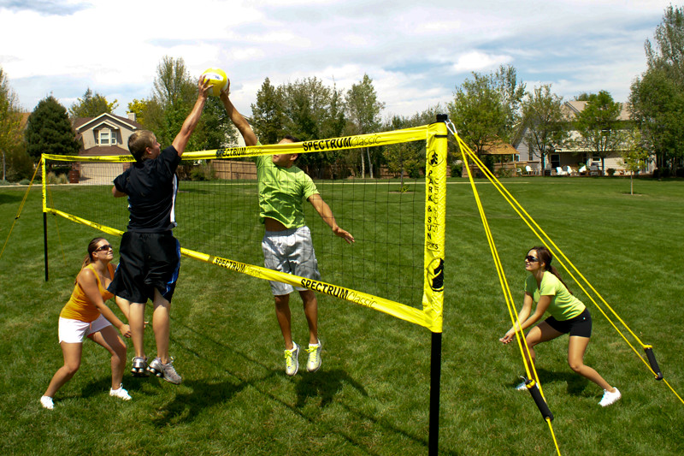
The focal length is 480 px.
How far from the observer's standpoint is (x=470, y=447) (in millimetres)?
3967

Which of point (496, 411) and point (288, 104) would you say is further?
point (288, 104)

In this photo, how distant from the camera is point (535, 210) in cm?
2280

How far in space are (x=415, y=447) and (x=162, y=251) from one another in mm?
2679

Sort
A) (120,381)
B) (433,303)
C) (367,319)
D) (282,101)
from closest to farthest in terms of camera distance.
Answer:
(433,303)
(120,381)
(367,319)
(282,101)

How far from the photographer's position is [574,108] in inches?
2290

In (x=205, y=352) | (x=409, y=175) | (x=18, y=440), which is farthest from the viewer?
(x=409, y=175)

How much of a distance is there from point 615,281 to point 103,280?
876 centimetres

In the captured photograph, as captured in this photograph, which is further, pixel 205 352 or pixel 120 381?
pixel 205 352

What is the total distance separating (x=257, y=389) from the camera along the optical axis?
4.91 metres

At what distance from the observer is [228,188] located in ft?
74.9

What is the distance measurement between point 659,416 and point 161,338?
4.54m

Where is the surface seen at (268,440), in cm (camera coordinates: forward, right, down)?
(405, -62, 181)

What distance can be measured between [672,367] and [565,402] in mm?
1669

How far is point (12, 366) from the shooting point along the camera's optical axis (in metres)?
5.38

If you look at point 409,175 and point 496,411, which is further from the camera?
point 409,175

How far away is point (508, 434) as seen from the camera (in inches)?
163

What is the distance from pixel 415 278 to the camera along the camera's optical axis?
9805mm

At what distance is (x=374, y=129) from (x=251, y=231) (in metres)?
50.1

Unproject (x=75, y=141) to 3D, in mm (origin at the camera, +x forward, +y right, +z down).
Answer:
(43531, -24384, -7906)

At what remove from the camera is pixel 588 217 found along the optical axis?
19172 mm

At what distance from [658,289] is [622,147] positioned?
42007 mm

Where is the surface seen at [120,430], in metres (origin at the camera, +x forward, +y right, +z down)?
(4.18, -1.95, 1.78)
